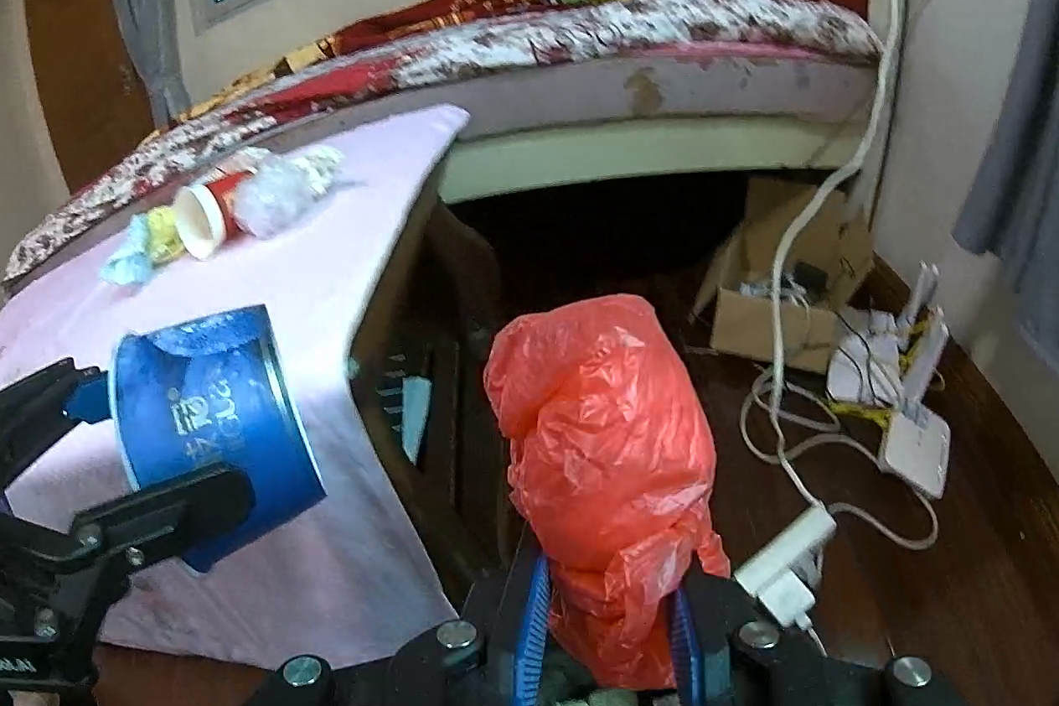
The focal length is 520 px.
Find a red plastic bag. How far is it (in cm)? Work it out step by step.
Location: (594, 401)
Edge pixels: (526, 518), (714, 472)
Size in pixels = sqrt((714 - 526)^2 + (518 - 472)^2) = 194 px
Physical size ≈ 3.7 cm
Distance = focal length * physical size / size in pixels = 520 * 3.7 / 194 = 9.9 cm
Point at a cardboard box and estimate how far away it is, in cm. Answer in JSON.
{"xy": [766, 200], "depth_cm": 88.9}
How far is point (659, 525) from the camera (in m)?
0.093
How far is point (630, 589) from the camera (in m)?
0.091
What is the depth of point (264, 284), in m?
0.287
